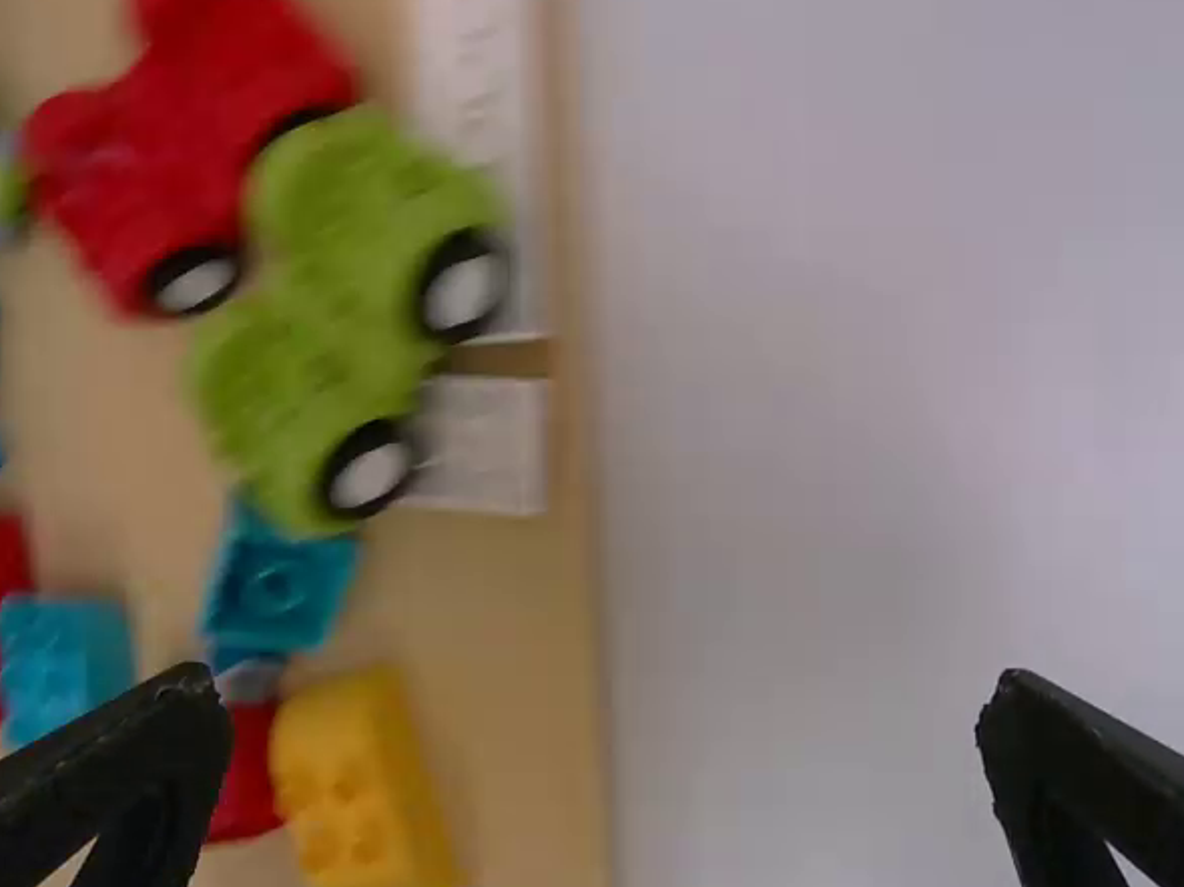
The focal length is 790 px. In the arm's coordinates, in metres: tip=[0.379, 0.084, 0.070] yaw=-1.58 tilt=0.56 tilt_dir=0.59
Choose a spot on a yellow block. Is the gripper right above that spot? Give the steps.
Yellow block: pixel (362, 787)
Where the gripper would land: (735, 571)
Offset right in the picture ≈ -0.090 m
Offset up in the picture ≈ -0.057 m
Picture right, in the arm's axes = (cos(yaw), sin(yaw)) = (cos(-1.58), sin(-1.58)) = (-0.009, -1.000)
Picture up, in the arm's axes = (-sin(yaw), cos(yaw)) = (1.000, -0.009)
Move = offset right · picture right + offset up · picture up = -0.090 · (-0.009, -1.000) + (-0.057) · (1.000, -0.009) = (-0.056, 0.091) m
Target = tip + move = (0.379, 0.084) + (-0.056, 0.091) = (0.323, 0.175) m
Length of the move = √((-0.056)² + 0.091²) = 0.107 m
Lined up (within 0.02 m)? 0.107 ≥ 0.02, so no
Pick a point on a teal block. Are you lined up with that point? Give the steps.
Teal block: pixel (275, 576)
Where the gripper would land: (735, 571)
Offset right in the picture ≈ -0.116 m
Offset up in the picture ≈ -0.004 m
Picture right, in the arm's axes = (cos(yaw), sin(yaw)) = (cos(-1.58), sin(-1.58)) = (-0.009, -1.000)
Picture up, in the arm's axes = (-sin(yaw), cos(yaw)) = (1.000, -0.009)
Move = offset right · picture right + offset up · picture up = -0.116 · (-0.009, -1.000) + (-0.004) · (1.000, -0.009) = (-0.003, 0.116) m
Target = tip + move = (0.379, 0.084) + (-0.003, 0.116) = (0.376, 0.200) m
Length of the move = √((-0.003)² + 0.116²) = 0.116 m
Lined up (within 0.02 m)? 0.116 ≥ 0.02, so no
